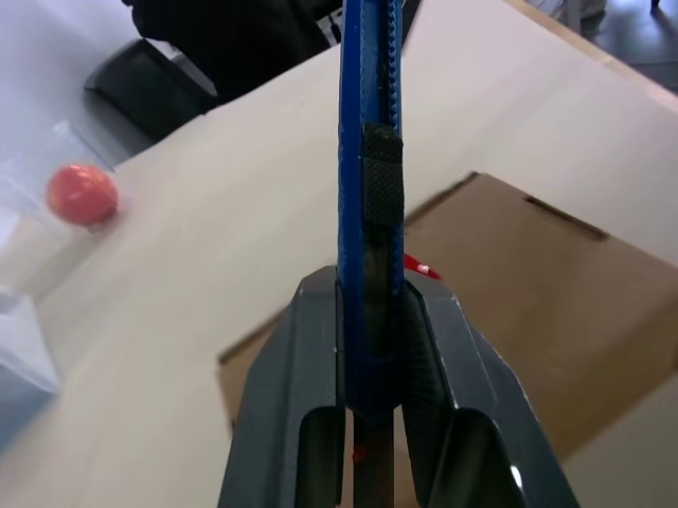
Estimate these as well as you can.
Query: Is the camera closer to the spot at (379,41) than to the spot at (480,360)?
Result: No.
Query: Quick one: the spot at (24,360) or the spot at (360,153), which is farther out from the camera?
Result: The spot at (24,360) lies farther out.
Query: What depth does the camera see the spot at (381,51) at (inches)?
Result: It's about 3.7 inches away.
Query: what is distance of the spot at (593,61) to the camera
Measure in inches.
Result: Close to 13.4 inches.
